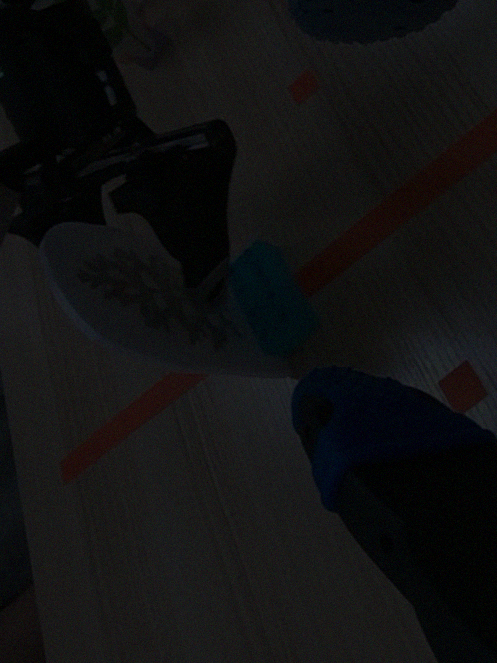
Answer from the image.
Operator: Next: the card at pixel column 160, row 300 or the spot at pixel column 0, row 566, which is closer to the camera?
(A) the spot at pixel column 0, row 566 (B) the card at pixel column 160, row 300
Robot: (B)
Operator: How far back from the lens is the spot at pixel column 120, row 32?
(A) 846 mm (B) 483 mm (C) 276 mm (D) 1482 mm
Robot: (B)
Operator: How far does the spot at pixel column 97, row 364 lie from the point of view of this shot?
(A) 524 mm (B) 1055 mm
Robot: (A)
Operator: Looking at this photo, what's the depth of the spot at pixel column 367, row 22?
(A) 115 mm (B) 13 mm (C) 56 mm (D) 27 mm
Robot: (A)
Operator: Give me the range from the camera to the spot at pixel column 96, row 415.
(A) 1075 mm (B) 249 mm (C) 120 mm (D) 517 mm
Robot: (D)
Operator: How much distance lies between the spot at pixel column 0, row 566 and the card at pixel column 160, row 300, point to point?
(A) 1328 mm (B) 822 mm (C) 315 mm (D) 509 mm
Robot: (D)
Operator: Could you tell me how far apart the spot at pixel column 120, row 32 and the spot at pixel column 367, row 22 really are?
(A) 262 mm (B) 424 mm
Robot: (B)
